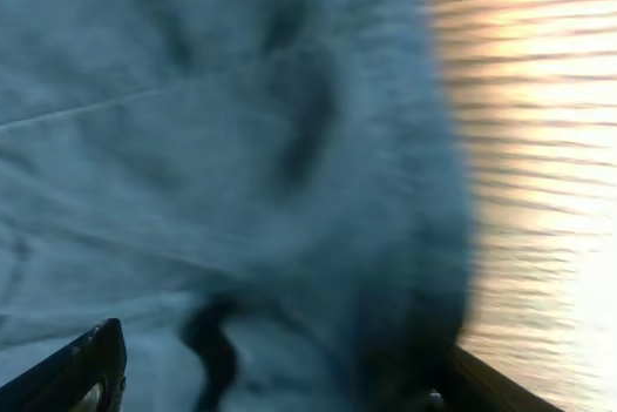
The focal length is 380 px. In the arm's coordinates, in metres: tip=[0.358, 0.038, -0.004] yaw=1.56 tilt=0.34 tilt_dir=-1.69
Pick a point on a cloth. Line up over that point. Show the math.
Cloth: at (178, 147)
Spot straight below the gripper: (284, 310)
Gap right in the picture ≈ -0.029 m
Gap up in the picture ≈ 0.044 m
Picture right, in the arm's axes = (cos(yaw), sin(yaw)) = (cos(1.56), sin(1.56)) = (0.011, 1.000)
Picture up, in the arm's axes = (-sin(yaw), cos(yaw)) = (-1.000, 0.011)
Move = gap right × picture right + gap up × picture up = -0.029 × (0.011, 1.000) + 0.044 × (-1.000, 0.011) = (-0.044, -0.029) m
Goal = tip + move = (0.358, 0.038) + (-0.044, -0.029) = (0.314, 0.009) m
Distance to move = √((-0.044)² + (-0.029)²) = 0.053 m
Lined up before moving (within 0.02 m)? 0.053 ≥ 0.02, so no
